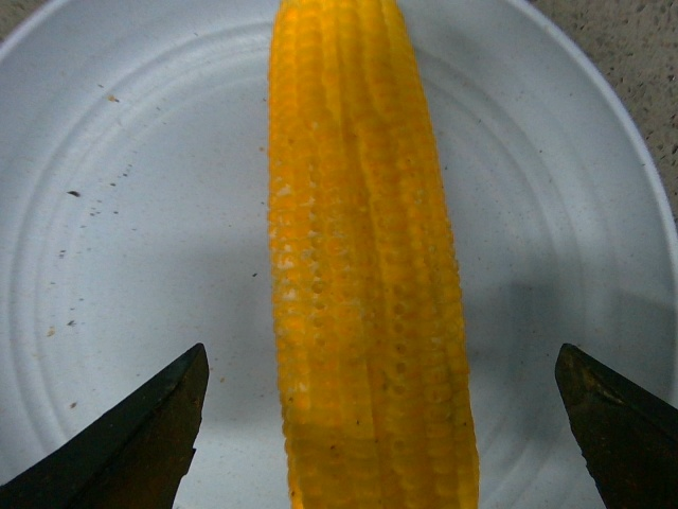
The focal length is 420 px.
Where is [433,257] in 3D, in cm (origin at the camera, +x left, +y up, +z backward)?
(-2.2, 0.1, -9.8)

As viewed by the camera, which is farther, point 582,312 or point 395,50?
point 582,312

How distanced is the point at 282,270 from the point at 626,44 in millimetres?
140

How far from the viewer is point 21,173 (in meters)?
0.134

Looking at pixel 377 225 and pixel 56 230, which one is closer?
pixel 377 225

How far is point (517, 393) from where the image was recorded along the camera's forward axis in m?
0.134

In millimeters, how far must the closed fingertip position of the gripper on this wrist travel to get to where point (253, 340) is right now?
54

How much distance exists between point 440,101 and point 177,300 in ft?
0.355

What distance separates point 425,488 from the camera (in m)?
0.092

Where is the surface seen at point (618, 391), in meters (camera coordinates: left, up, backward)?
(-0.054, -0.026, -0.082)

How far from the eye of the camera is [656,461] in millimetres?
73

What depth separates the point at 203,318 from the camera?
0.463 feet

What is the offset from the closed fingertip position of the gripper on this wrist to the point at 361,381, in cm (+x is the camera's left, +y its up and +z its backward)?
(0.3, -0.4, 0.9)

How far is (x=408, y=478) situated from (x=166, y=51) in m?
0.141

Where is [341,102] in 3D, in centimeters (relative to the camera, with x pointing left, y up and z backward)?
(0.0, 3.7, -9.9)

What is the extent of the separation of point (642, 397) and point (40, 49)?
174 millimetres

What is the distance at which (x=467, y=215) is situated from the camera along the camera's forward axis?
13.6cm

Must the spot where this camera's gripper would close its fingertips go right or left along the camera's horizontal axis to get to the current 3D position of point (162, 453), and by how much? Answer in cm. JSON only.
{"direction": "left", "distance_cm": 4.2}

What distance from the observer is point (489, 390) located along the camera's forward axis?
13.5cm

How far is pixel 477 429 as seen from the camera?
13.5 cm

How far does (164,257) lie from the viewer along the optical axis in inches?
5.58

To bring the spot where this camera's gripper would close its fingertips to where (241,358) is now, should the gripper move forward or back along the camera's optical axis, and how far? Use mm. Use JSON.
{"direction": "forward", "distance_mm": 40}

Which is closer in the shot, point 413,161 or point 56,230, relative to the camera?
point 413,161

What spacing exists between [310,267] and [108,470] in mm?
53

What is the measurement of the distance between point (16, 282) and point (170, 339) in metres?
0.054
